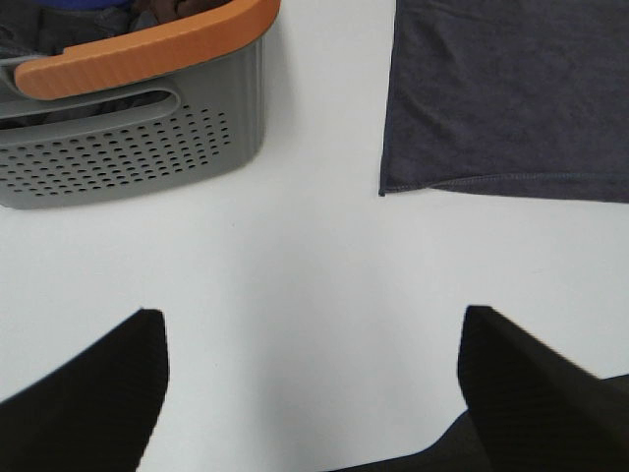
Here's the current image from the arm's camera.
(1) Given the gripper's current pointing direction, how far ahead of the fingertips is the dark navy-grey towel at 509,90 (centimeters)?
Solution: 38.1
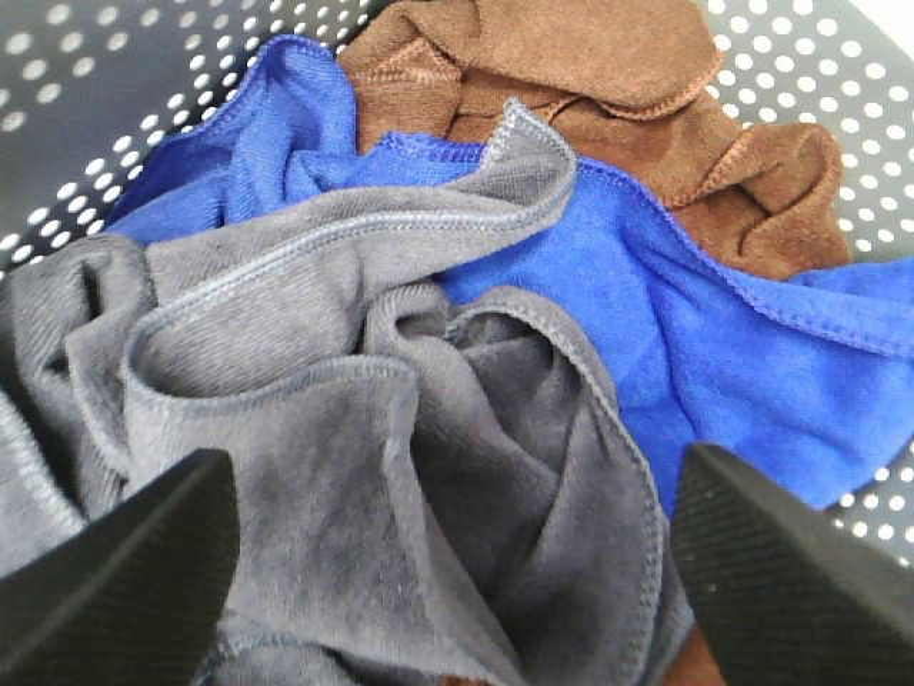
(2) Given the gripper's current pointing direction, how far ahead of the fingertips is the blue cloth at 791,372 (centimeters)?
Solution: 10.6
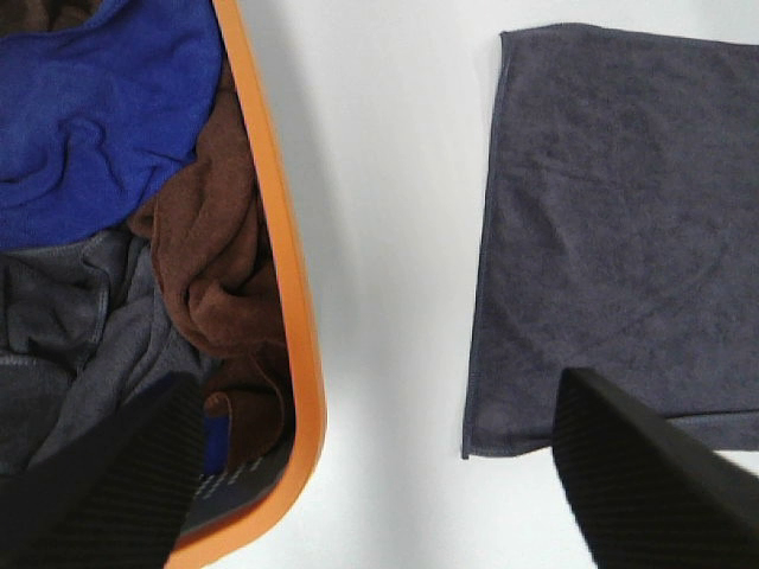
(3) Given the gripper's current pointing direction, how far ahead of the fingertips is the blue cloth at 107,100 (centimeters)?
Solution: 29.7
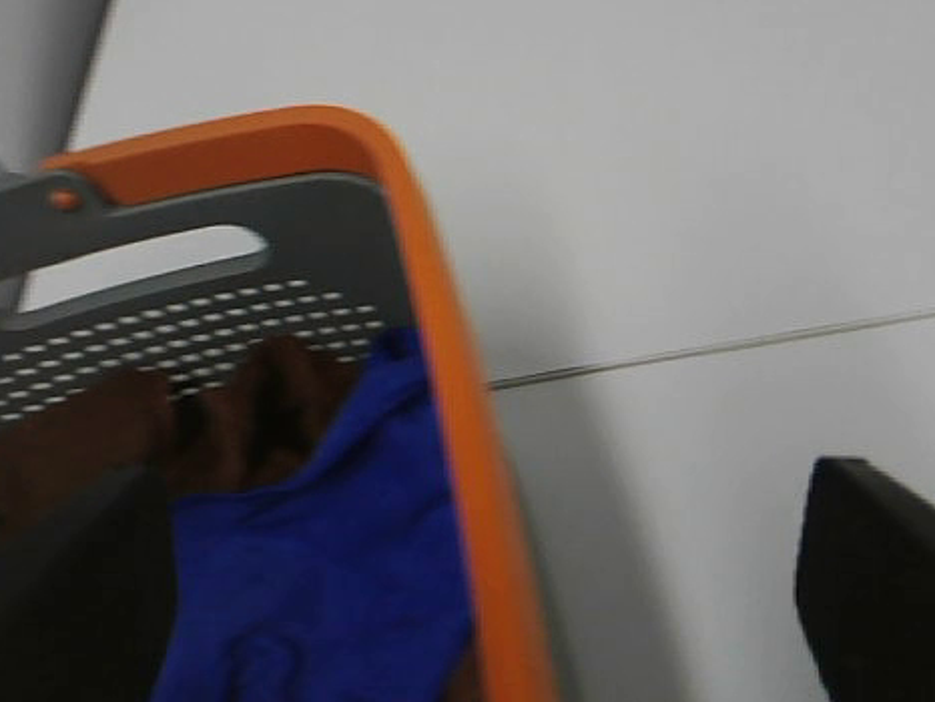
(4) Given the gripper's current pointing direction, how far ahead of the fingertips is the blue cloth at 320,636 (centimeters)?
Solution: 19.9
